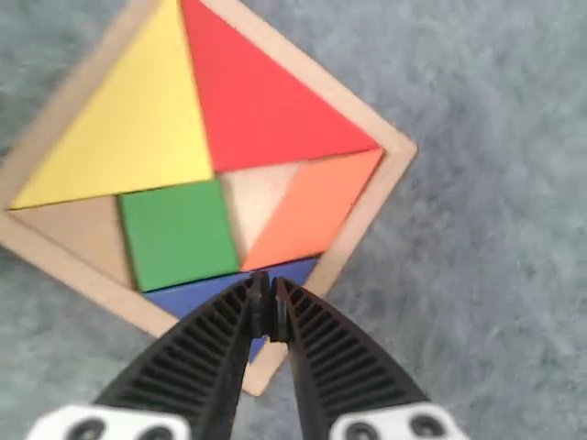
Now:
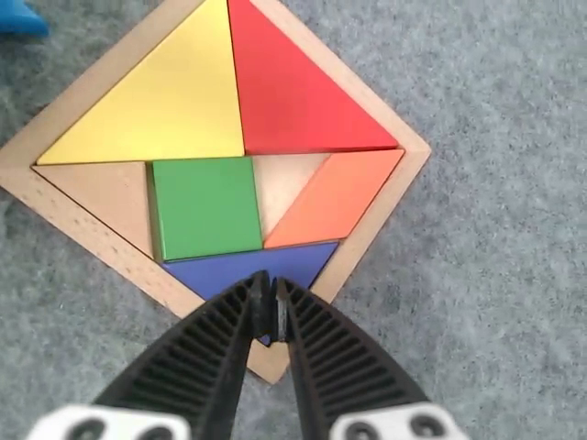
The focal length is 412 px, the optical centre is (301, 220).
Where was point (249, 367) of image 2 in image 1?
hidden
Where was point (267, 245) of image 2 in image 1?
[244, 266]
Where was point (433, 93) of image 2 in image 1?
[421, 79]
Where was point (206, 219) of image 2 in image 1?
[179, 246]
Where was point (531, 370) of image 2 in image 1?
[527, 366]
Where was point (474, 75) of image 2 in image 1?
[470, 52]
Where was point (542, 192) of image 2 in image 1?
[548, 178]
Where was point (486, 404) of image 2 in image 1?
[477, 403]
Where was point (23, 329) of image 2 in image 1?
[24, 356]
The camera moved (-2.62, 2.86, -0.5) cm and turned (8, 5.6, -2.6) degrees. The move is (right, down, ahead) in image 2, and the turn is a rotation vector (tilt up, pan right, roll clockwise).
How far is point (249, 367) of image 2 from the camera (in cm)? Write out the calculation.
Same point in image 1: hidden, so can't triangulate
Estimated depth ≈ 15.2 cm
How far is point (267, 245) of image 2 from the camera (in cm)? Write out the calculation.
Same point in image 1: (244, 266)
Lens distortion: small
With the camera's turn undone = (244, 266) rotated by (-8, -5.6, 2.6) degrees = (197, 323)
Disparity in y = 323 − 245 = 78 px
Pixels from centre = 323 − 220 = 103 px
Depth = (focal length × move down − pixels from centre × move ahead) / disparity = (412 × 2.86 − 103 × (-0.5)) / 78 = (1178.32 − (-51.5)) / 78 = 1229.82 / 78 = 15.8 cm
